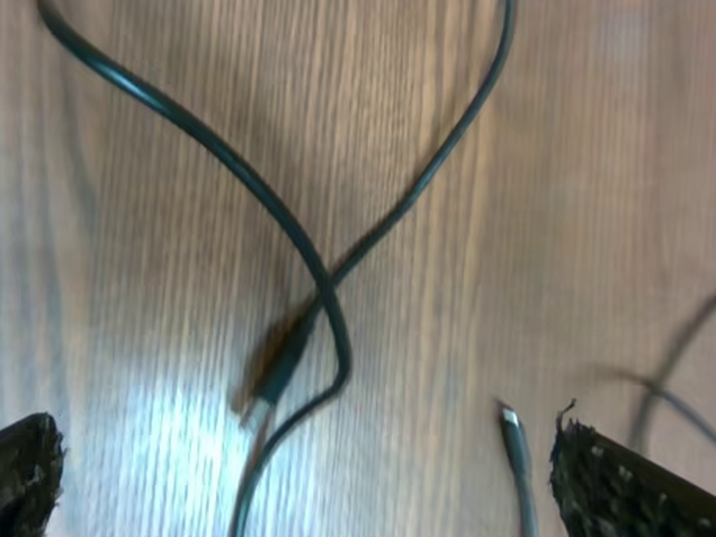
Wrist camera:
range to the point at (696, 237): 300 millimeters
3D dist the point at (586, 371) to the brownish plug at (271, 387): 165 millimeters
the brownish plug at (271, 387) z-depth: 199 millimeters
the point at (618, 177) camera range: 275 millimeters
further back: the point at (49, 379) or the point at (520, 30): the point at (520, 30)
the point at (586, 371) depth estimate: 268 millimeters
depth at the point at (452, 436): 236 millimeters
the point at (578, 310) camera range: 265 millimeters
